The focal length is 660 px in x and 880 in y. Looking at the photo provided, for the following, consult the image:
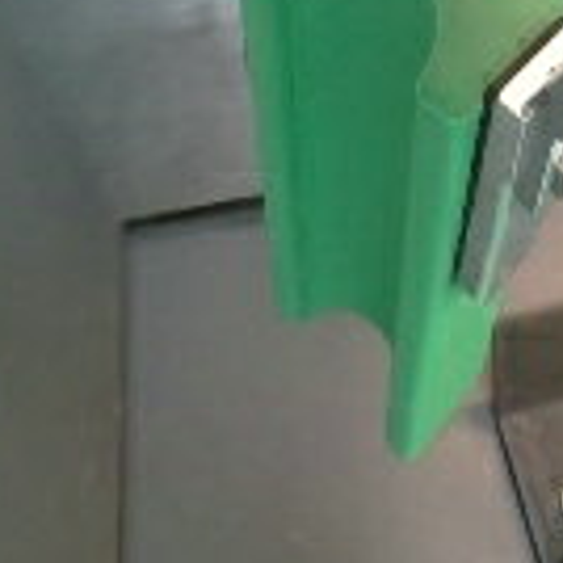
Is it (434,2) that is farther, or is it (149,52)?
(149,52)

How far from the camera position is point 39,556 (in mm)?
302

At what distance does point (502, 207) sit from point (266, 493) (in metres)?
0.246

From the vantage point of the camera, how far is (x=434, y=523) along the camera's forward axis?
0.335m

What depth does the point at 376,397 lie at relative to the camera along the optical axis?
371mm

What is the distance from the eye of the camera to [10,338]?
1.101 feet

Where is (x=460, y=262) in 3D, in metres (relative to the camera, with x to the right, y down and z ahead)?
(0.041, -0.003, 0.148)

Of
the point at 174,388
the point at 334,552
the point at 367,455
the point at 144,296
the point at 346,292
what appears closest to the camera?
the point at 346,292

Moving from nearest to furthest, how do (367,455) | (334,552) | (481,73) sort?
1. (481,73)
2. (334,552)
3. (367,455)

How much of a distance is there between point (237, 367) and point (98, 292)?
0.087m

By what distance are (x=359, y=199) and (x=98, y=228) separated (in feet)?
0.852

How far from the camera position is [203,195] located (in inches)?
17.05

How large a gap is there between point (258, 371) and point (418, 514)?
4.30 inches

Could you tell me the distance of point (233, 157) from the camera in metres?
0.432

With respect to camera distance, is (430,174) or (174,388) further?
(174,388)

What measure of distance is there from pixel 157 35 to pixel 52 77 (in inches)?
2.67

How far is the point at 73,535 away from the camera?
0.318 metres

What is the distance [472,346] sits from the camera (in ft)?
0.618

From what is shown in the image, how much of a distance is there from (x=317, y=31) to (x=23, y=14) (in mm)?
318

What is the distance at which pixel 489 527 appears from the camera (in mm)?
332

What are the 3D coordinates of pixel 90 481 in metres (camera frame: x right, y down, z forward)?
(-0.095, 0.075, 0.337)

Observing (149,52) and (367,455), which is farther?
(149,52)

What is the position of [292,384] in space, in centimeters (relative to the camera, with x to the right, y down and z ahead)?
(0.7, 4.4, 37.9)
